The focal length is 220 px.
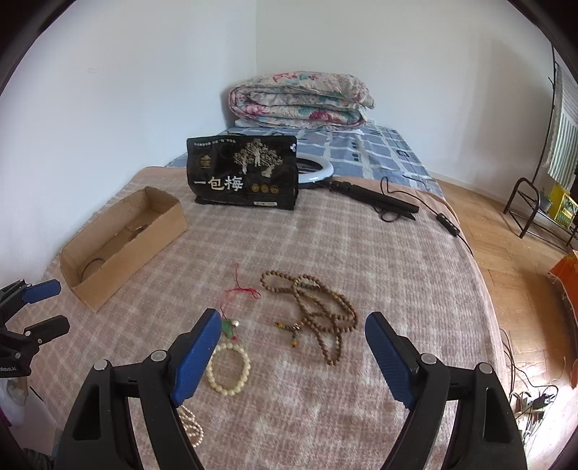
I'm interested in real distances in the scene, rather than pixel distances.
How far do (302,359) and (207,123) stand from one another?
111.4 centimetres

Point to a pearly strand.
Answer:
[192,427]

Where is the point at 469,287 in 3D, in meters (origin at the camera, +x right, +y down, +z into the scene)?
(0.308, 0.063, 0.289)

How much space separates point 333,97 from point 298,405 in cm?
116.3

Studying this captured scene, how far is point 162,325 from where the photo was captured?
9.94 inches

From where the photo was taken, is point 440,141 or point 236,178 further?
point 440,141

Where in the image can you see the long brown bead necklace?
[318, 315]

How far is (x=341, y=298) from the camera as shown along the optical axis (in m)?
0.290

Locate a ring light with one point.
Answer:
[314,170]

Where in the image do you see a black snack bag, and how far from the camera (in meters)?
(244, 174), 0.418 meters

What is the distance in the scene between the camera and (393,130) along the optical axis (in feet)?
3.991

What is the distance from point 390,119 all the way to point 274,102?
84.8 cm

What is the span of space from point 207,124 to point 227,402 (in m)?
1.132

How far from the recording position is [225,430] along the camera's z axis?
0.168 metres

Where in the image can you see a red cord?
[228,327]

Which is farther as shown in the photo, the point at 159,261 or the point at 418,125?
the point at 418,125

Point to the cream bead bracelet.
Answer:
[228,369]

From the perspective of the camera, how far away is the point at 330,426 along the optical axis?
175 mm

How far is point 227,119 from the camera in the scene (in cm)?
107.1

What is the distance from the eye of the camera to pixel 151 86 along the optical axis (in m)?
0.504

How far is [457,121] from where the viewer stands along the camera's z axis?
3.487 feet

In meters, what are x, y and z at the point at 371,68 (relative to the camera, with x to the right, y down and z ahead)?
(0.534, -1.206, 1.021)

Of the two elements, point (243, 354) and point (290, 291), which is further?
point (290, 291)
